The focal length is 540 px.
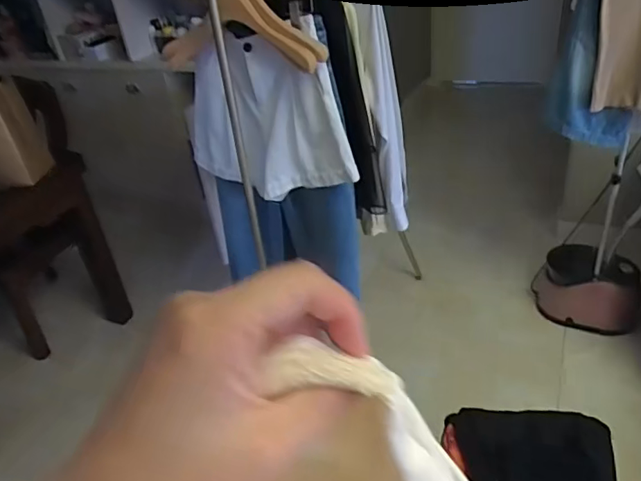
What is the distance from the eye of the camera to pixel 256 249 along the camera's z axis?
1409mm

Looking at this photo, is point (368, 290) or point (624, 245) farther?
point (368, 290)

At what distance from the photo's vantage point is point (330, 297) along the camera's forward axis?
0.616ft

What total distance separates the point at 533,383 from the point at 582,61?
3.256ft

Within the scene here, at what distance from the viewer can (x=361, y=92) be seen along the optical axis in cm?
127.2

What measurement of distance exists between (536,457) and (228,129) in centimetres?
95.8

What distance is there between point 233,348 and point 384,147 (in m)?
1.211

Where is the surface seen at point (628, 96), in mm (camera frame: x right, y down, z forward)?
(776, -362, 1349)

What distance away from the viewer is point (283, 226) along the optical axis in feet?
4.803

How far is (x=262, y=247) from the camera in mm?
1428

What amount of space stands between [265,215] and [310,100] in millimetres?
366

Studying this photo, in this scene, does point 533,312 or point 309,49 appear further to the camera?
point 533,312

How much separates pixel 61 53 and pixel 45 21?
0.146 meters

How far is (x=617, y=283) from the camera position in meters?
1.787

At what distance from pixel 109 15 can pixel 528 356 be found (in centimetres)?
227.6

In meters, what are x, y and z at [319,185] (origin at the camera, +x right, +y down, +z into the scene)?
(-0.002, -0.133, 1.296)

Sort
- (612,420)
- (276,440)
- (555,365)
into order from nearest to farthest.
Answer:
(276,440), (612,420), (555,365)

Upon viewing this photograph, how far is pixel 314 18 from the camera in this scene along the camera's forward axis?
1.112m

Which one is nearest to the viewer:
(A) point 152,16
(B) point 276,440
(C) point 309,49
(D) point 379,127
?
(B) point 276,440

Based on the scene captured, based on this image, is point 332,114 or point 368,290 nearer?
point 332,114

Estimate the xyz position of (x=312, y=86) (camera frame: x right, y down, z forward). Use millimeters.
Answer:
(-18, -333, 1160)

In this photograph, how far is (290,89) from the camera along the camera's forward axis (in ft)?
3.882

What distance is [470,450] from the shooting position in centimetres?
100.3
